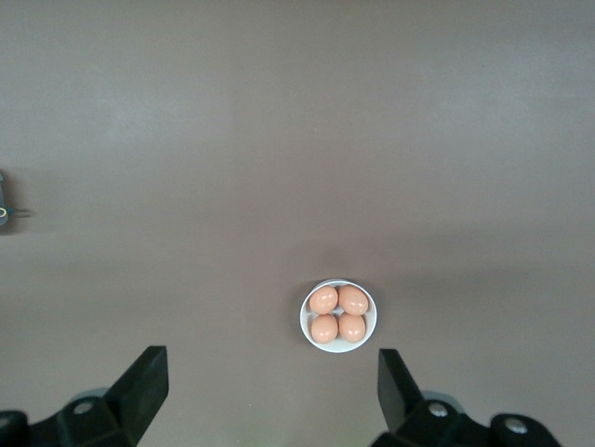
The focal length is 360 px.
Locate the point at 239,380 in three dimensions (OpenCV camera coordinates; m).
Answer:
(-0.105, 0.270, 0.622)

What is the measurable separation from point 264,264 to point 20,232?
393 mm

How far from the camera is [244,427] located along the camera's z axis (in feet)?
2.100

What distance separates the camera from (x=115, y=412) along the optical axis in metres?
0.112

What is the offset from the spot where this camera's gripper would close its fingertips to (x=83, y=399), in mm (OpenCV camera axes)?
(-57, -5, -53)

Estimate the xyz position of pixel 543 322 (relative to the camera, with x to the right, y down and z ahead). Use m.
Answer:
(0.413, 0.165, 0.604)

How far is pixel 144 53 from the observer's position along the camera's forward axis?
0.522 m

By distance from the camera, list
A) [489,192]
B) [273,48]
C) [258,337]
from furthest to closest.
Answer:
1. [258,337]
2. [489,192]
3. [273,48]

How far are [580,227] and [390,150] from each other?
337 mm

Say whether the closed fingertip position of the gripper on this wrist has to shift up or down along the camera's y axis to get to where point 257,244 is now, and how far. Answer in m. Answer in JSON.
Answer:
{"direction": "up", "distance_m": 0.029}

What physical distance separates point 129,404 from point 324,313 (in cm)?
45.8

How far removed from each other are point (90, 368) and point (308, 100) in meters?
0.577

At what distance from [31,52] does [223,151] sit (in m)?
0.311

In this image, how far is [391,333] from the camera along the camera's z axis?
60.6 cm

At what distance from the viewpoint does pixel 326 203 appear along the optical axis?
56.5 centimetres

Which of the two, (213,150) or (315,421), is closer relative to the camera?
(213,150)

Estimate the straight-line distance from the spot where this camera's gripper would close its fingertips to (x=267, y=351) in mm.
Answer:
477

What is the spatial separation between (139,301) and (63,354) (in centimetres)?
16.9

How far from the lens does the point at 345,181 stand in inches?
21.98

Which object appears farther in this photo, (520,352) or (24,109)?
(520,352)

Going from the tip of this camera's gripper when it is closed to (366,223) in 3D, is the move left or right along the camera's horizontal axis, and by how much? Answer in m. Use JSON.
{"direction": "right", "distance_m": 0.117}

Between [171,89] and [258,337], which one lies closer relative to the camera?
[171,89]

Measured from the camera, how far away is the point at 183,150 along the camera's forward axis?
0.548 metres

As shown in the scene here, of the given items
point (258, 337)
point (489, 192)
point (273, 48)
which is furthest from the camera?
point (258, 337)

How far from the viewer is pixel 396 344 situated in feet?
2.001

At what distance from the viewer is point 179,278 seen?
0.586m

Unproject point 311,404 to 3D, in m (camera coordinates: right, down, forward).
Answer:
(0.022, 0.317, 0.632)
